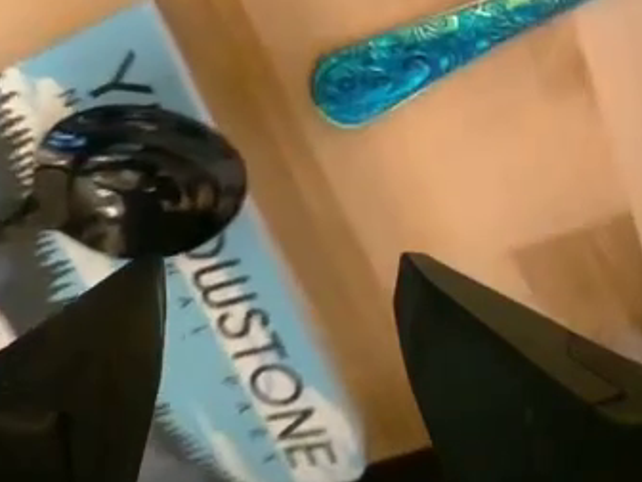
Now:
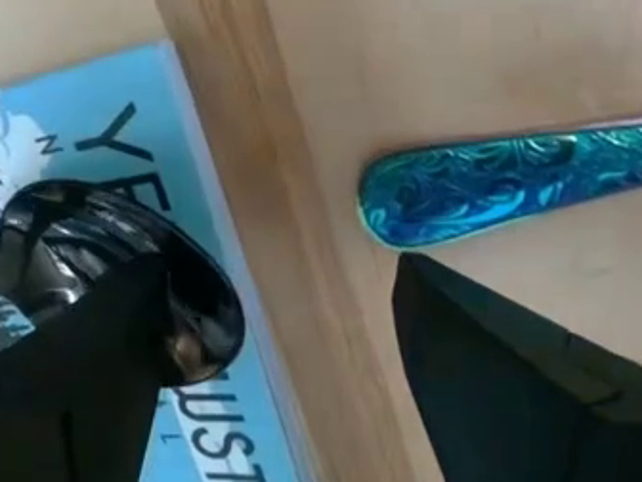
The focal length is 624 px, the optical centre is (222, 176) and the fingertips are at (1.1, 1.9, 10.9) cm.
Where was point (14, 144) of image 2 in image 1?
[40, 103]
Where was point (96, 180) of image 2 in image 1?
[124, 104]
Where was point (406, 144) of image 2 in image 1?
[338, 43]
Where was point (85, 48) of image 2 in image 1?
[86, 16]
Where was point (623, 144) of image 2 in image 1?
[488, 14]
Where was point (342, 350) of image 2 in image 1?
[323, 224]
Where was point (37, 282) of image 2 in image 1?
[81, 208]
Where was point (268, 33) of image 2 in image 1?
out of view
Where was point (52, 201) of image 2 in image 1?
[93, 132]
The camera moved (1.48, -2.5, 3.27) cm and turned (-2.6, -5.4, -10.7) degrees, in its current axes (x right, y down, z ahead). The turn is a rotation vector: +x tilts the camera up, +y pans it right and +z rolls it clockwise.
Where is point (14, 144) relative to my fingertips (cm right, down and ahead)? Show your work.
In image 1: (40, 103)
Lens distortion: small
With the camera's turn undone = (40, 103) rotated by (2.6, 5.4, 10.7) degrees = (120, 49)
Disparity in x = 120 - 14 = 106 px
Pixels from centre = 120 - 222 = -102 px
Depth = (focal length * move right - pixels from centre * move ahead) / disparity = (624 * 1.48 - (-102) * 3.27) / 106 = (923.52 - (-333.54)) / 106 = 1257.06 / 106 = 11.9 cm
Right of the camera = (x - centre x) * depth / focal length = (14 - 222) * 11.9 / 624 = -4.0 cm
Down from the camera = (y - centre y) * depth / focal length = (144 - 176) * 11.9 / 624 = -0.6 cm
Offset = (right, down, depth) - fingertips = (-4.0, -0.6, 11.9) - (1.1, 1.9, 10.9) = (-5.1, -2.5, 1.0) cm
If I closed now, would that point be between the fingertips? no
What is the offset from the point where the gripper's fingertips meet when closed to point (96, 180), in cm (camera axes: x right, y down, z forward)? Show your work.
In image 1: (124, 104)
Lens distortion: small
With the camera's turn undone = (124, 104) rotated by (2.6, 5.4, 10.7) degrees = (200, 65)
Disparity in y = 65 - 180 = -115 px
Pixels from centre = 65 - 176 = -111 px
Depth = (focal length * move down - pixels from centre * move ahead) / disparity = (624 * (-2.5) - (-111) * 3.27) / (-115) = (-1560 - (-362.97)) / (-115) = -1197.03 / (-115) = 10.4 cm
Right of the camera = (x - centre x) * depth / focal length = (96 - 222) * 10.4 / 624 = -2.1 cm
Down from the camera = (y - centre y) * depth / focal length = (180 - 176) * 10.4 / 624 = 0.1 cm
Offset = (right, down, depth) - fingertips = (-2.1, 0.1, 10.4) - (1.1, 1.9, 10.9) = (-3.2, -1.8, -0.5) cm
If I closed now, would that point be between the fingertips? no
